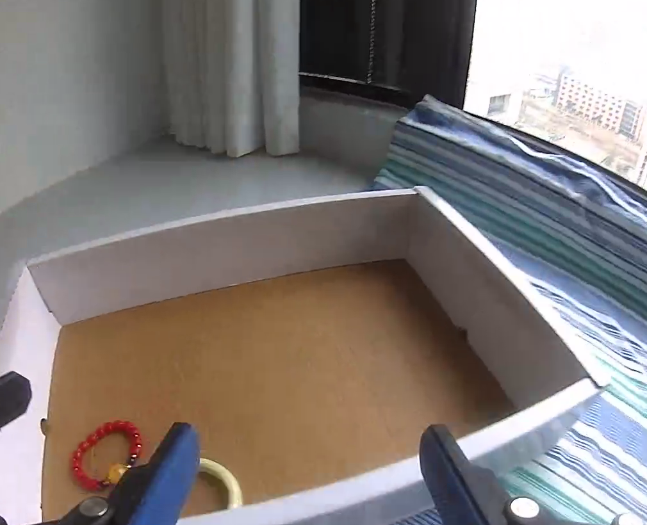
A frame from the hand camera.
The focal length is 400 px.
From the camera, the surface at x=319, y=105 is more distant than the surface at x=540, y=317 by 469 mm.
Out of the surface at x=131, y=327 and the surface at x=415, y=209, the one further from the camera is the surface at x=415, y=209.
The blue-and-green striped cloth at x=634, y=424 has a depth from the camera of 310 mm.
In camera coordinates, the surface at x=324, y=481 has a depth of 273 mm.
Along the camera's viewing axis, the surface at x=168, y=255 is 401 mm out.
The distance between the lens and the surface at x=53, y=313 is 379 mm.
The Euclidean distance from the surface at x=540, y=317 to the blue-and-green striped cloth at x=634, y=424 measures 207 mm.
